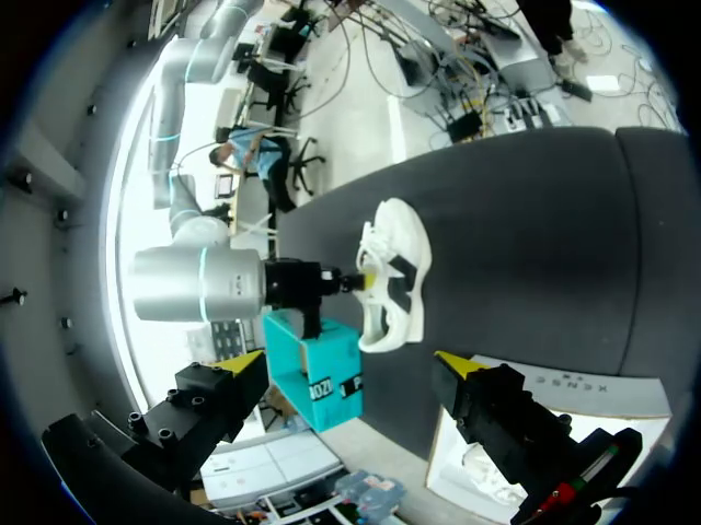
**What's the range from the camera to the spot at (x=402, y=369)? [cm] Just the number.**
47.8

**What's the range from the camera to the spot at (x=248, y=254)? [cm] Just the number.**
27.3

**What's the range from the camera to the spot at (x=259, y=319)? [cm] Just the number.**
319.5

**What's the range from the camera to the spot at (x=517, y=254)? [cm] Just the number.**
27.9

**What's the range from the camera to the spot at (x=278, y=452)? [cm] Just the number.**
233.6

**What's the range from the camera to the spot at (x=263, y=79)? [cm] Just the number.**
203.8

